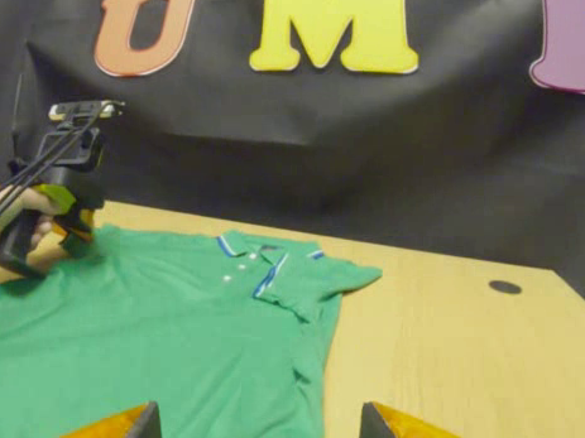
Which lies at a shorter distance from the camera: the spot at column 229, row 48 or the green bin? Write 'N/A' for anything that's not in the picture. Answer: N/A
What distance is the shirt seen at column 161, row 365 from the camera at (millimeters)? No need to be exact. Write 'N/A' for anything that's not in the picture. Answer: That's 274 millimeters.
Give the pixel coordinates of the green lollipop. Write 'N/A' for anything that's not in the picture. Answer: N/A
From the spot at column 164, row 99, how far is the collar seen at column 269, row 253 (millimeters)? No need to be exact. Write 'N/A' for anything that's not in the picture. Answer: That's roughly 522 millimeters.
